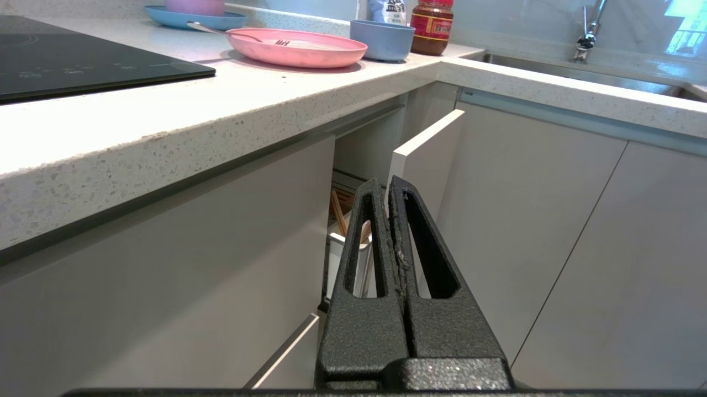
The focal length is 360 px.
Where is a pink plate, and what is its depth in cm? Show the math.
Position in the image: (315, 50)
Endpoints: (230, 42), (363, 54)
Size in pixels = √((363 - 230)² + (54 - 42)²) = 134 px
Real size ≈ 17.8 cm
Distance from the camera = focal length × real size / size in pixels = 360 × 17.8 / 134 = 47.8 cm
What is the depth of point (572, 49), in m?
1.04
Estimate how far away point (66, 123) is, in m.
0.23
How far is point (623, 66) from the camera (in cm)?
99.7
